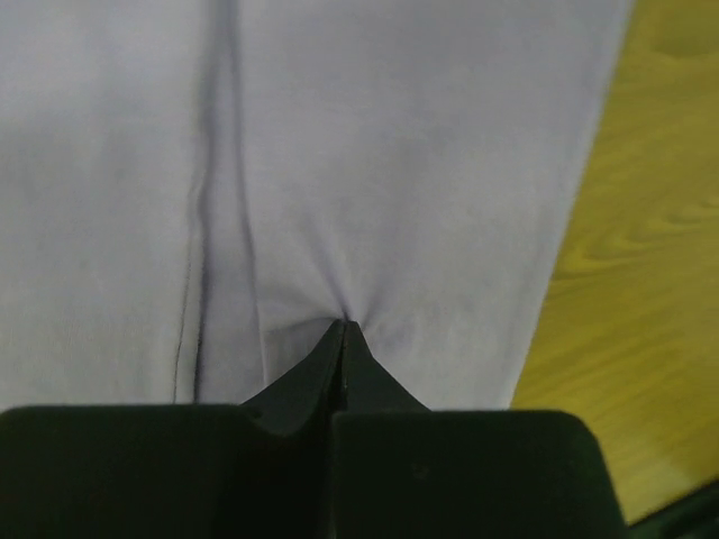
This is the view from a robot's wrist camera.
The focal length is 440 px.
[request] Do you think pixel x=49, y=52 or the purple shirt at x=370, y=157 is closer to the camera?
[reply] pixel x=49, y=52
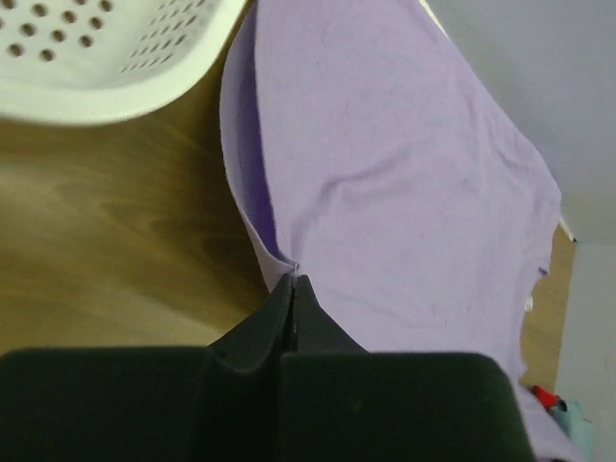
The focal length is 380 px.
[request] Do you think the cloth at x=385, y=192 or pixel x=468, y=19 is closer to the camera?
[reply] the cloth at x=385, y=192
